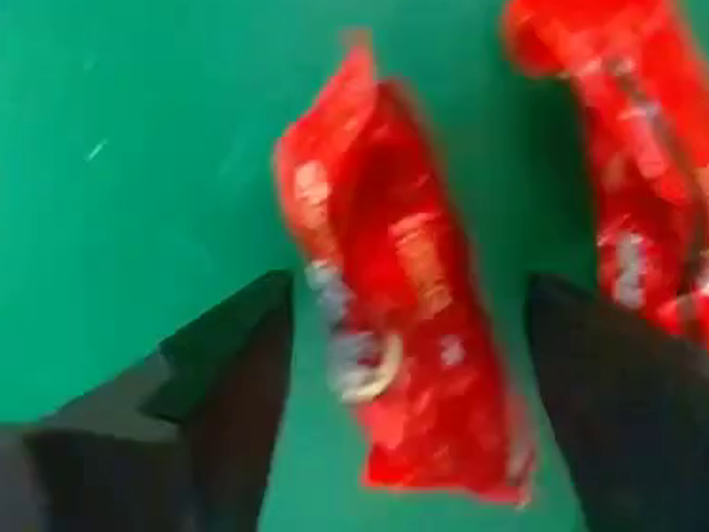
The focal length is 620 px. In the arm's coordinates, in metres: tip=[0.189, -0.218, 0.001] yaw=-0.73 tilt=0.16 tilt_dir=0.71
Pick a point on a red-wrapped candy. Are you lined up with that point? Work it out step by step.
Red-wrapped candy: pixel (396, 304)
Spot straight below the gripper: (418, 302)
Gap right in the image ≈ -0.005 m
Gap up in the image ≈ 0.005 m
Image right, in the arm's axes = (cos(yaw), sin(yaw)) = (cos(-0.73), sin(-0.73)) = (0.745, -0.667)
Image up, in the arm's axes = (-sin(yaw), cos(yaw)) = (0.667, 0.745)
Move = gap right × image right + gap up × image up = -0.005 × (0.745, -0.667) + 0.005 × (0.667, 0.745) = (0.000, 0.007) m
Goal = tip + move = (0.189, -0.218) + (0.000, 0.007) = (0.189, -0.211) m
Distance to move = √(0.000² + 0.007²) = 0.007 m
Lined up (within 0.02 m)? 0.007 < 0.02, so yes
